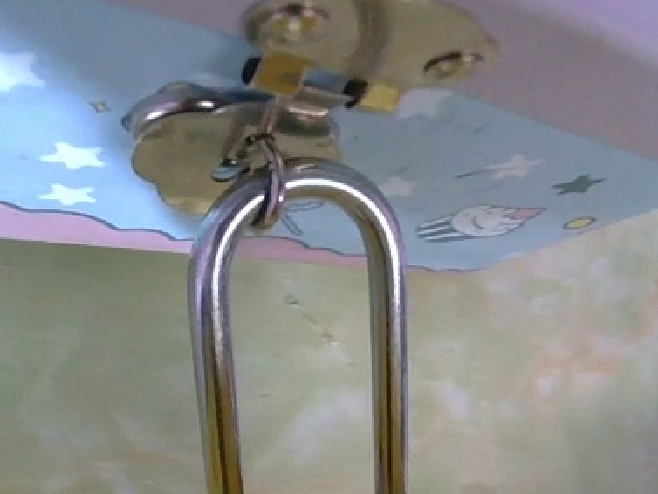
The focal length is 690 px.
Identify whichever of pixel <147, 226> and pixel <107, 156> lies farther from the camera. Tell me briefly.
Farther: pixel <147, 226>
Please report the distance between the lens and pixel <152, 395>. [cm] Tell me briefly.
That's 11.4 centimeters.
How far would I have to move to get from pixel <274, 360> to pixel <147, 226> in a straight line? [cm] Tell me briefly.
I get 4.8 centimeters.
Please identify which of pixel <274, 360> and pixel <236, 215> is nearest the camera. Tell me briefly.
That's pixel <236, 215>.
